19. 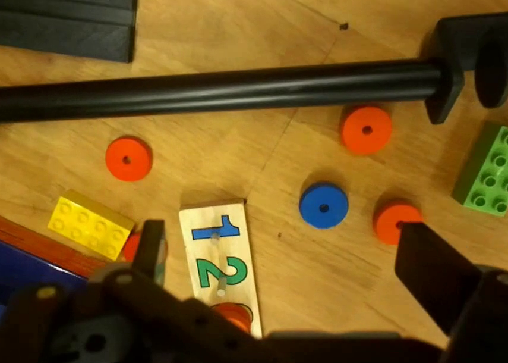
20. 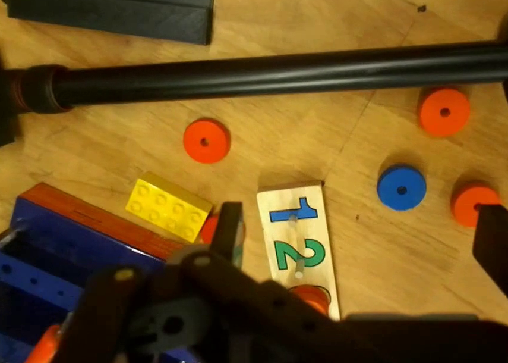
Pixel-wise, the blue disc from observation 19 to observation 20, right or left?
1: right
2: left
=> 1
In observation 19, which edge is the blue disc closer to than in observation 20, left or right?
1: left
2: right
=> 1
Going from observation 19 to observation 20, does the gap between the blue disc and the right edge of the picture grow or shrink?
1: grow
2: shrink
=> 2
